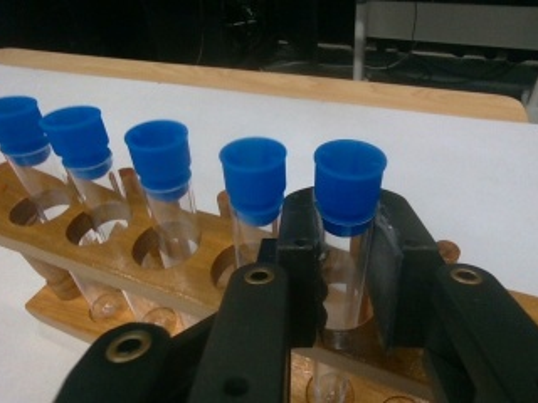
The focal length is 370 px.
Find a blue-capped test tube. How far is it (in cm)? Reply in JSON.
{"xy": [352, 162], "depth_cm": 7.2}
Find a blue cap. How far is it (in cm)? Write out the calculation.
Position in the image: (253, 157)
Opposite edges: (253, 138), (253, 224)
Size in pixels = 224 - 138 = 86 px
Physical size: about 1.8 cm
Depth = focal length * physical size / size in pixels = 370 * 1.8 / 86 = 7.7 cm
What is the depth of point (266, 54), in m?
2.006
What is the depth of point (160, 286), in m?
0.110
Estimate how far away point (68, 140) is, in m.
0.105
